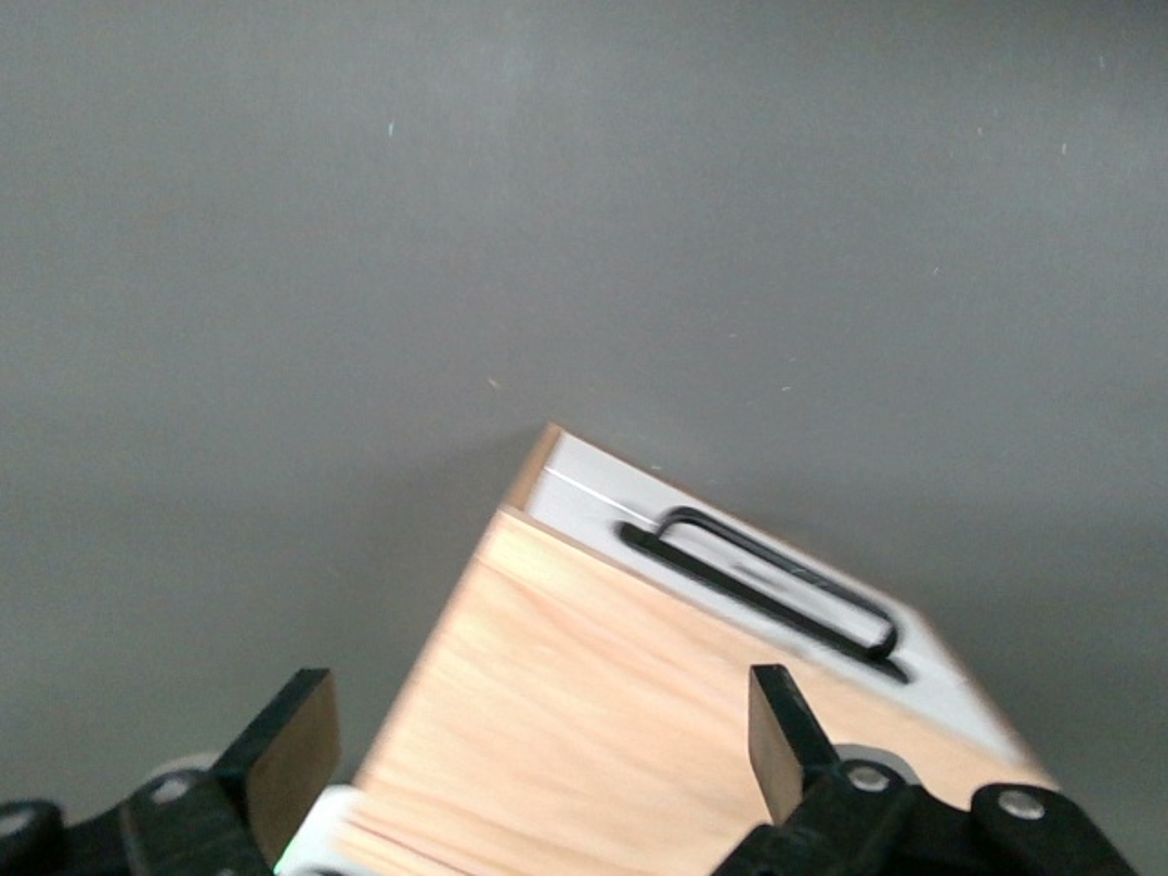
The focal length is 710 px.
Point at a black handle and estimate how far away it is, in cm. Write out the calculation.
Location: (873, 656)
Edges: (657, 524), (894, 645)
Apparent span = sqrt((894 - 657)**2 + (645 - 524)**2) = 266 px
Physical span ~ 16.8 cm
Distance = focal length * physical span / apparent span = 710 * 16.8 / 266 = 44.8 cm
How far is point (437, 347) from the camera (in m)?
0.568
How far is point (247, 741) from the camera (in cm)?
12.1
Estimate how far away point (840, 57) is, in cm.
48.8
